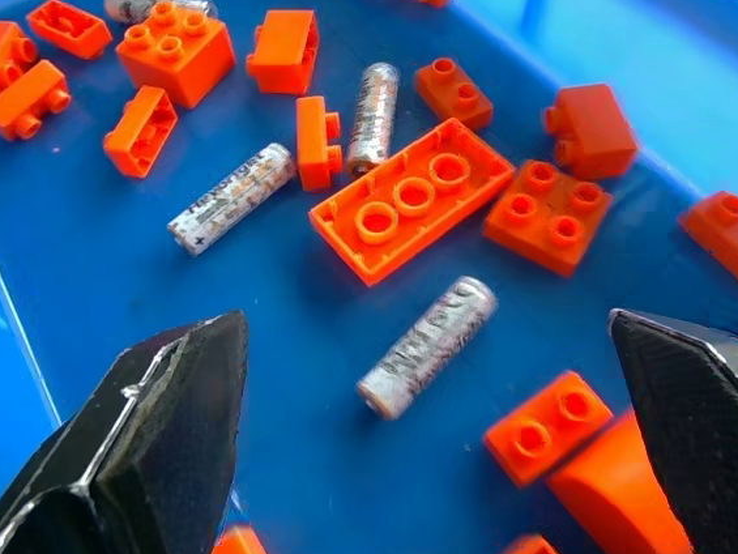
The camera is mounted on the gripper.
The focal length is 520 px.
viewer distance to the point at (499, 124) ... 20 centimeters
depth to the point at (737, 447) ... 7 centimeters
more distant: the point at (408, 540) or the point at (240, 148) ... the point at (240, 148)
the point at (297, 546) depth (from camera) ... 13 centimeters
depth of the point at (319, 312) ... 16 centimeters
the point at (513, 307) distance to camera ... 16 centimeters
